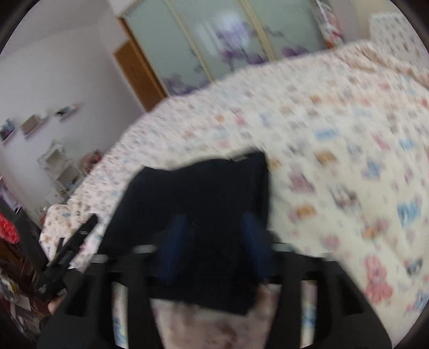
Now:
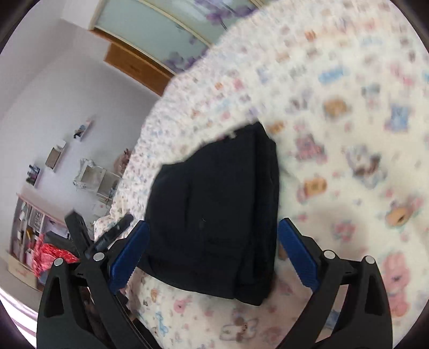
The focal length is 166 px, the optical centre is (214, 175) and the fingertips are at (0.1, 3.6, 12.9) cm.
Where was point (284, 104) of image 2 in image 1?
[282, 147]
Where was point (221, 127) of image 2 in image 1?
[217, 153]
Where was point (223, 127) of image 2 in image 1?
[220, 153]
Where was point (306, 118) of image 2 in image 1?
[300, 161]
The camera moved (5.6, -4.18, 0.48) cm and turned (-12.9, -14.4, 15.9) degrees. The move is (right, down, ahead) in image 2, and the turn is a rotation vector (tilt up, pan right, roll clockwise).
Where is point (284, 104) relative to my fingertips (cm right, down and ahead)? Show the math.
In image 1: (282, 147)
Lens distortion: too large to triangulate
Depth ≈ 22.3 cm
Right of the camera ≈ 10.8 cm
Down from the camera ≈ -10.9 cm
Offset = (right, down, depth) − fingertips = (10.8, -10.9, 22.3) − (0.1, 3.6, 12.9) = (10.7, -14.5, 9.4) cm
Would the fingertips close on that exact spot? no
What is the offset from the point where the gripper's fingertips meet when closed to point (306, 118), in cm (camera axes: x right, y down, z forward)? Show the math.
In image 1: (300, 161)
Lens distortion: significant, but it mostly cancels in the depth
With the camera's turn undone = (300, 161) rotated by (12.9, 14.4, -15.9) degrees = (355, 79)
Disparity in x = 355 − 306 = 49 px
Pixels from centre = 355 − 214 = 141 px
Depth = (focal length × move right − pixels from centre × move ahead) ÷ disparity = (166 × 5.6 − 141 × 0.48) ÷ 49 = (929.6 − 67.68) ÷ 49 = 861.92 ÷ 49 = 17.6 cm
Right of the camera ≈ 11.4 cm
Down from the camera ≈ -7.1 cm
Offset = (right, down, depth) − fingertips = (11.4, -7.1, 17.6) − (0.1, 3.6, 12.9) = (11.3, -10.7, 4.7) cm
Would the fingertips close on that exact spot? no
